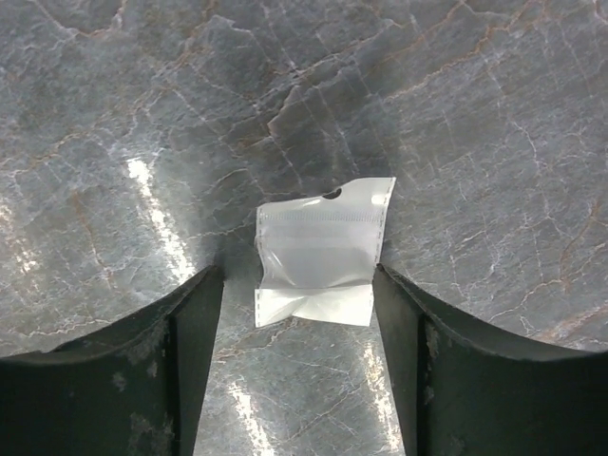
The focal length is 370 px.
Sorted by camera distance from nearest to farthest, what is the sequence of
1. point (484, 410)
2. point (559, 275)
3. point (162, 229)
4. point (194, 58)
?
1. point (484, 410)
2. point (194, 58)
3. point (162, 229)
4. point (559, 275)

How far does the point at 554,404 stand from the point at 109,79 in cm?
14.3

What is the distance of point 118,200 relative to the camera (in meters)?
0.139

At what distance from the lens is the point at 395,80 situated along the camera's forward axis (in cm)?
12.9

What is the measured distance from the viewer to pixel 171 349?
9.2cm

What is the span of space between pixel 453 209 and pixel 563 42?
0.224 ft

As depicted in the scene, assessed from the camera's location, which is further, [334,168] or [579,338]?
[579,338]

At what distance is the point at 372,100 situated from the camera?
13.1 cm

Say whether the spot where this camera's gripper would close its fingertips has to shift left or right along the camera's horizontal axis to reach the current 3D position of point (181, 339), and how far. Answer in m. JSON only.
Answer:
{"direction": "left", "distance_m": 0.030}

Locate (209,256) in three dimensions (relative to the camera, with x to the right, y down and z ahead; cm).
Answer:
(-3.7, 1.1, 15.0)

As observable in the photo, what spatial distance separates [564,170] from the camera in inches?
5.77

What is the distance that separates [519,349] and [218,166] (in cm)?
10.8

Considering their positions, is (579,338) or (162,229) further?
(579,338)

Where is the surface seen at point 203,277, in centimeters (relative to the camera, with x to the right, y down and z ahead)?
(-3.5, 1.7, 13.0)

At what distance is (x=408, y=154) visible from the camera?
14.0 centimetres

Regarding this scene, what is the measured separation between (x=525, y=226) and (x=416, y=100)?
73mm

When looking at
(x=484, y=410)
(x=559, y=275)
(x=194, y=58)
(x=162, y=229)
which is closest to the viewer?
(x=484, y=410)

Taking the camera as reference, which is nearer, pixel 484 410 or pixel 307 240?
pixel 484 410

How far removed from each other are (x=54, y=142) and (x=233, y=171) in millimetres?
63

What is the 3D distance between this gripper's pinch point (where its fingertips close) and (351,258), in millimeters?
24

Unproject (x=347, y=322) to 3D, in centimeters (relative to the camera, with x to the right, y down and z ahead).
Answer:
(2.0, 4.2, 16.6)

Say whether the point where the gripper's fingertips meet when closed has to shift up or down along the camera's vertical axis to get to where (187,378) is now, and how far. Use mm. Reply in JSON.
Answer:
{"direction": "down", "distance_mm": 24}

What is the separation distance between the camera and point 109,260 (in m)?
0.148

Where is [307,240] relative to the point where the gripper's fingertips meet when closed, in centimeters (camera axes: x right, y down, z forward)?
(0.4, -1.3, 0.1)

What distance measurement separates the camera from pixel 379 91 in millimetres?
131

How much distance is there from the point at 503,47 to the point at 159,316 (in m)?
0.141

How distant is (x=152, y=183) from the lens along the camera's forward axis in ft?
0.450
